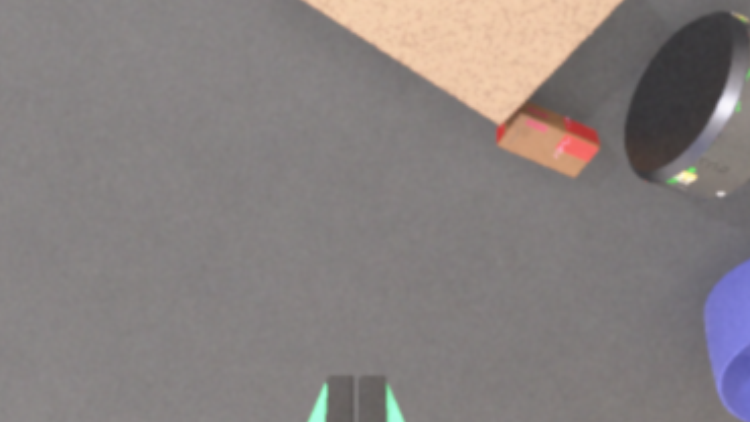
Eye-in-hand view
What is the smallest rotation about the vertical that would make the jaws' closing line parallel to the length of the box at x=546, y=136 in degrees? 21°.
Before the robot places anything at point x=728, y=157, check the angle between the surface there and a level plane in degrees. 0°.
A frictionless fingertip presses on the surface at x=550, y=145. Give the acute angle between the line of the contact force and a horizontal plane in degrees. 90°.
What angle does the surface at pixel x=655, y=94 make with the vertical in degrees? 0°.
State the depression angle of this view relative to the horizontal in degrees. 48°.
